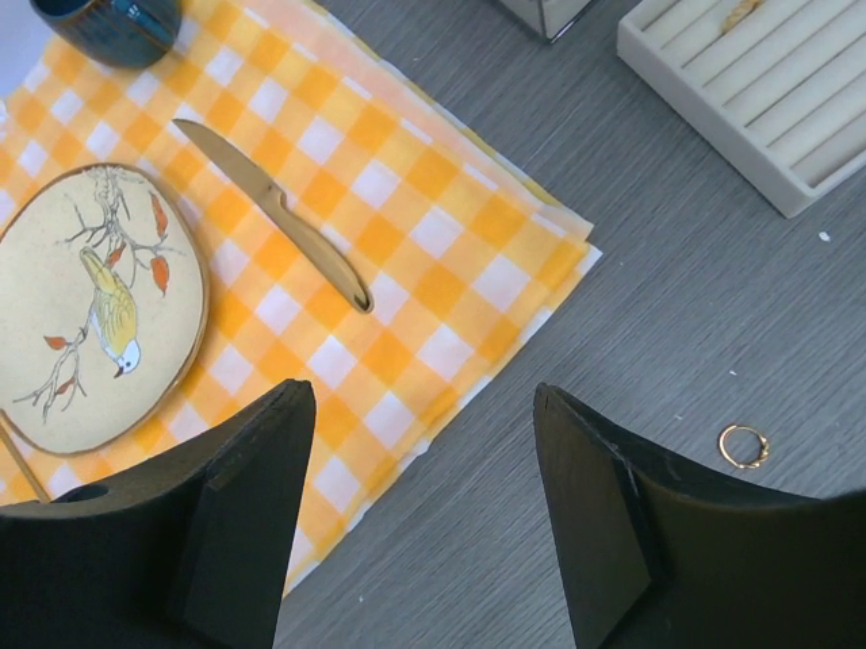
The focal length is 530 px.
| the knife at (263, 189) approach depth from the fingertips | 0.215 meters |
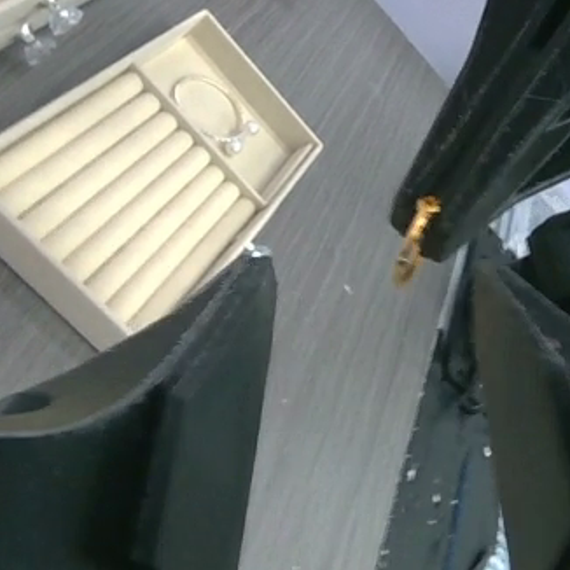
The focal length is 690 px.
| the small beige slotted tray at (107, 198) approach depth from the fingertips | 0.157 meters |
